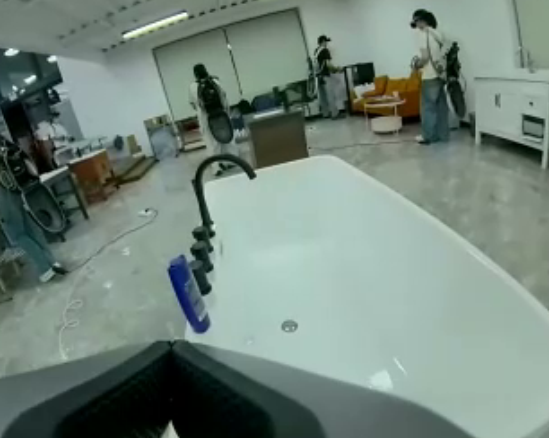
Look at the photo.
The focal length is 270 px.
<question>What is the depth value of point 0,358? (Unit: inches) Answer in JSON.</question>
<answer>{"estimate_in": 38.0}</answer>
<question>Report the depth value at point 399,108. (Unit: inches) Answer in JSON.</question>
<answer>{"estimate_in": 167.5}</answer>
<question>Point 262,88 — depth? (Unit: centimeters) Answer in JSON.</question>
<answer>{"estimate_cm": 557.5}</answer>
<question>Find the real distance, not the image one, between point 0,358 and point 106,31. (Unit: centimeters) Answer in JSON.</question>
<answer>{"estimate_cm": 502.2}</answer>
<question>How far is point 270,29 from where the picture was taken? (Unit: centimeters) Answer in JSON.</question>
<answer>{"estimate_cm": 513.8}</answer>
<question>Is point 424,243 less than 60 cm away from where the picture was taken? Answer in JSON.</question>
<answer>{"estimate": false}</answer>
